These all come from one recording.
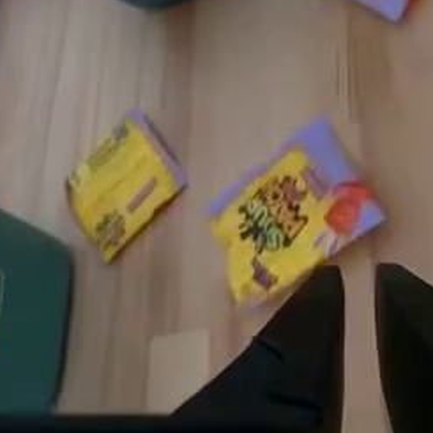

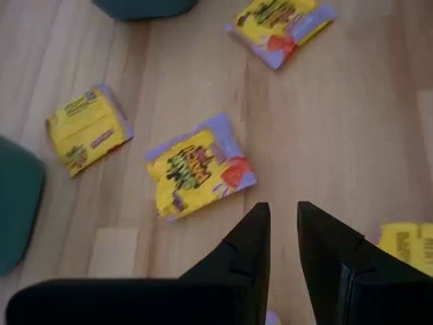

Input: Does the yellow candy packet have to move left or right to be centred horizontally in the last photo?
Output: Right
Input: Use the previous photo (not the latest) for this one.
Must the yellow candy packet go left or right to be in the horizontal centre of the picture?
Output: Right
